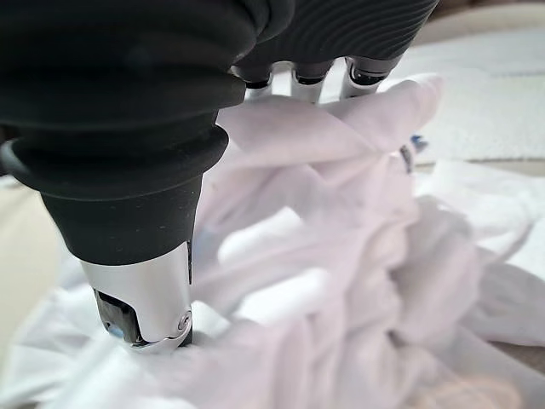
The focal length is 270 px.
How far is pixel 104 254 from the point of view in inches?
2.46

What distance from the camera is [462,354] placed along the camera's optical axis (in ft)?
0.470

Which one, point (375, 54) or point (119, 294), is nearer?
point (119, 294)

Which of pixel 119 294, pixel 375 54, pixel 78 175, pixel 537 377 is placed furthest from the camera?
pixel 537 377

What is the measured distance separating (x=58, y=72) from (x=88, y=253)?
0.127 feet

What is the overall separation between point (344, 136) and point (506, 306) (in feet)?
0.476

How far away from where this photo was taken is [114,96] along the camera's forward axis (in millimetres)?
42

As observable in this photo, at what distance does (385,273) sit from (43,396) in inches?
8.24

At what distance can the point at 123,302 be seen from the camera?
74mm

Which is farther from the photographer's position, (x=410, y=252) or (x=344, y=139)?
(x=410, y=252)

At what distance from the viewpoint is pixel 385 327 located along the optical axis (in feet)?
0.447

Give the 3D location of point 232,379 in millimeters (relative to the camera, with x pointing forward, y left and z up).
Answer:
(97, 10, -58)

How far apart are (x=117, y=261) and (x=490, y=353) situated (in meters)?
0.185

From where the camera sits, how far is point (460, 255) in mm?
165

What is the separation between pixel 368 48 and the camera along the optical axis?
0.090 metres

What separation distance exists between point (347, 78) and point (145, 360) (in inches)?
5.81

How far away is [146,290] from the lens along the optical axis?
0.073 m

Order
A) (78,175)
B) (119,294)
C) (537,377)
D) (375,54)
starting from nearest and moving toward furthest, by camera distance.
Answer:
(78,175)
(119,294)
(375,54)
(537,377)

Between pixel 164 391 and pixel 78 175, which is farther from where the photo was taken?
pixel 164 391

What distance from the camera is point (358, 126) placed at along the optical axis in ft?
0.418

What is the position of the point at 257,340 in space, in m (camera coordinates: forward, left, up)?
(0.103, 0.001, -0.047)

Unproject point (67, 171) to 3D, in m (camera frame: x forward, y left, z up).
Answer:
(0.049, 0.035, 0.008)

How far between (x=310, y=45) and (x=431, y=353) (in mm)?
157
